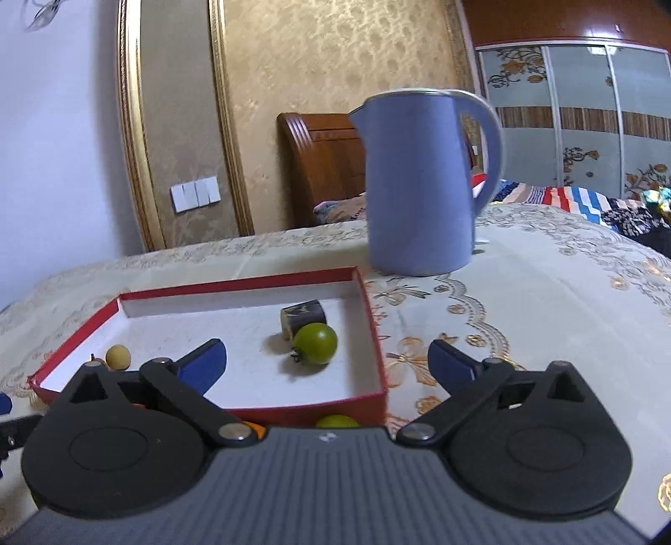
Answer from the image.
the green tomato at <315, 341> est. width:
1.3 in
the green tomato at <315, 341> depth:
9.0 in
